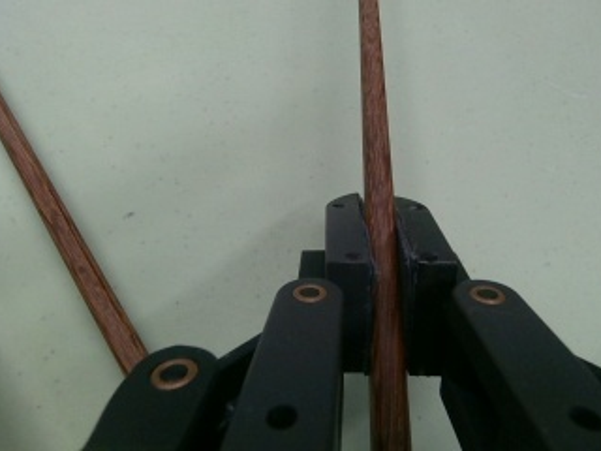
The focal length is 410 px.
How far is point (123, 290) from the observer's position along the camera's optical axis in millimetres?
105

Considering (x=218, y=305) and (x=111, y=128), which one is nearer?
(x=218, y=305)

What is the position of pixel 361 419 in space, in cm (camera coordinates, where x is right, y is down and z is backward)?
(1.3, 4.1, -8.4)

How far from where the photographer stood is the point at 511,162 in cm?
13.2

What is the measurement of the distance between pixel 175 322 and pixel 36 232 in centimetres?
4.4

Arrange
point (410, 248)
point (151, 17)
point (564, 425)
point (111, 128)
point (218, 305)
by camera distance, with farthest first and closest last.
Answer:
1. point (151, 17)
2. point (111, 128)
3. point (218, 305)
4. point (410, 248)
5. point (564, 425)

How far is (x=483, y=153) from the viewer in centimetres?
13.3

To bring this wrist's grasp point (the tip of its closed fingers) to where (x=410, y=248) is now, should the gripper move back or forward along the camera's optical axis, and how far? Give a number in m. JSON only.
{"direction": "back", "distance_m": 0.031}

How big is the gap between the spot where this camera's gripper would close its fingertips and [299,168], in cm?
3.1

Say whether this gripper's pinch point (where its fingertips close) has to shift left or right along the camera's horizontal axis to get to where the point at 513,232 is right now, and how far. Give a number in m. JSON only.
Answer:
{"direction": "right", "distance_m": 0.047}

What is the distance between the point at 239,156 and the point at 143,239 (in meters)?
0.036

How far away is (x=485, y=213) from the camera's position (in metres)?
0.122

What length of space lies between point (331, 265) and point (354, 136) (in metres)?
0.068

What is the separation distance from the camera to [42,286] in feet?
0.341

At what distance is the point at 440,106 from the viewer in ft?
0.461

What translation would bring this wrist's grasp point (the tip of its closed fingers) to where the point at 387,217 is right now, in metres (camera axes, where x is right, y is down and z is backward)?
(0.001, -0.004, 0.018)

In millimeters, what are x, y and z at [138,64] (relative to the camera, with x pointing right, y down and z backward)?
(-53, -53, -138)

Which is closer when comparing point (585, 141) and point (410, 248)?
point (410, 248)

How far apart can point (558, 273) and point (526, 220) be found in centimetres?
1.8

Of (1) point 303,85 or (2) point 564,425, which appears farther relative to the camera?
(1) point 303,85

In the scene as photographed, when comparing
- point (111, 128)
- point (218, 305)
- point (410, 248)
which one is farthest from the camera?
point (111, 128)

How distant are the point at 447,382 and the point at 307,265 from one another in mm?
35

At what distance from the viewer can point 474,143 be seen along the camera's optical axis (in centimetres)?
13.4

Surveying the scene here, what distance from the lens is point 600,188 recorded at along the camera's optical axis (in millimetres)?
131

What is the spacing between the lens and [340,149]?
5.08 inches

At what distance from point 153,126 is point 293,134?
1.68 inches

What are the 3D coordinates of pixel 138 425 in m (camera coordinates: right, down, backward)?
(-0.019, 0.024, -0.051)
